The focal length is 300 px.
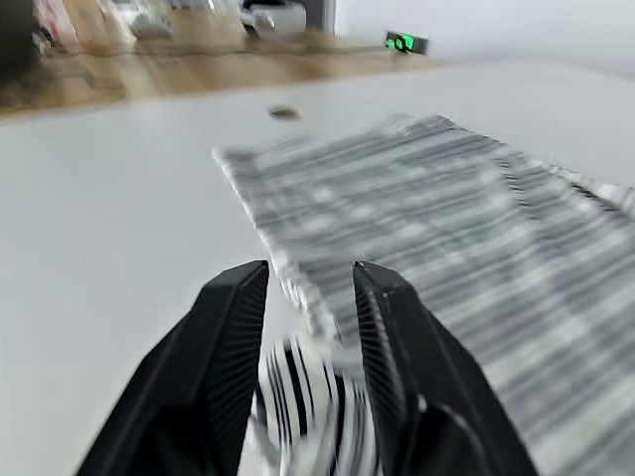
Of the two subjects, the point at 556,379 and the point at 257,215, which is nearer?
the point at 556,379

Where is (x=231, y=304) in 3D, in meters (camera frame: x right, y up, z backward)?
(-0.020, -0.015, -0.068)

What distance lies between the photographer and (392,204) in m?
0.28

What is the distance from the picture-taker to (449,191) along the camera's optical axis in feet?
0.98

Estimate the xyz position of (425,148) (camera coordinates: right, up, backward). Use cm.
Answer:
(13.1, 10.8, -37.0)

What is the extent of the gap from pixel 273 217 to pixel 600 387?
0.24m

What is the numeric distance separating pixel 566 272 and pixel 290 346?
20.6cm

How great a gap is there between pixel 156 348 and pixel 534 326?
0.21 meters

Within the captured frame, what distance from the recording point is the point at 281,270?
209 millimetres

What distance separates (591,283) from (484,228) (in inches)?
3.16

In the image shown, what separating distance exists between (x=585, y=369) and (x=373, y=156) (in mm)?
266

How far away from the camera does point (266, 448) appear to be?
12.4cm

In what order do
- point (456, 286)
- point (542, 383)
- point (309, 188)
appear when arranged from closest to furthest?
1. point (542, 383)
2. point (456, 286)
3. point (309, 188)

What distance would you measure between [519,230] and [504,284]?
73mm

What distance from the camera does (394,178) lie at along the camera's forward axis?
1.035 feet

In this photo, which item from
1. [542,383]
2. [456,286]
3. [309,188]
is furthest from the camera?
[309,188]

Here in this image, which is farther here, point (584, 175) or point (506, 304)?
point (584, 175)

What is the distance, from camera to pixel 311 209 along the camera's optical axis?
0.881 ft

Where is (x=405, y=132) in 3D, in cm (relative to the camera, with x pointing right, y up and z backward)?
(11.7, 13.9, -40.6)

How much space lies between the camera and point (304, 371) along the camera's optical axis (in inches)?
5.91

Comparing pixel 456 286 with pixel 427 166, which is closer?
pixel 456 286

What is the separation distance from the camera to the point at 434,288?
0.20 meters

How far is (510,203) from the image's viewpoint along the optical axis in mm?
283
